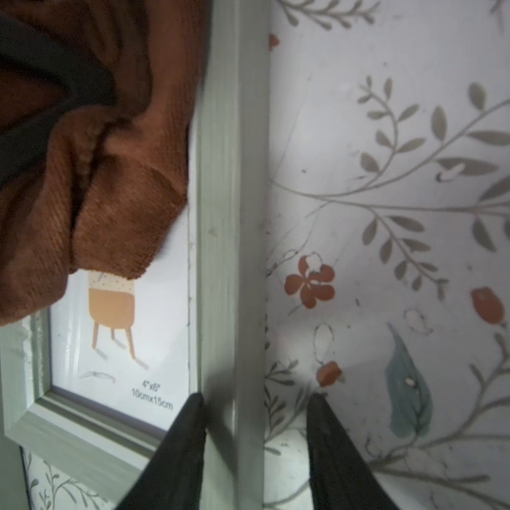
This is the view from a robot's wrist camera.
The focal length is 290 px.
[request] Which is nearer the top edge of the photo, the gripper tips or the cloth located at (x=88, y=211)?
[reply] The cloth located at (x=88, y=211) is closer to the top edge than the gripper tips.
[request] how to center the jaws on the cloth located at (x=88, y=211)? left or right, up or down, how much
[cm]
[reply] Roughly 5.6 centimetres left and 5.6 centimetres up.
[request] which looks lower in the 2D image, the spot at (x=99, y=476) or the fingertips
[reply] The spot at (x=99, y=476) is lower in the 2D image.
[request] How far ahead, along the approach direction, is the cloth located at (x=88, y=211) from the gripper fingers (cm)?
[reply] About 2.7 centimetres along the axis.
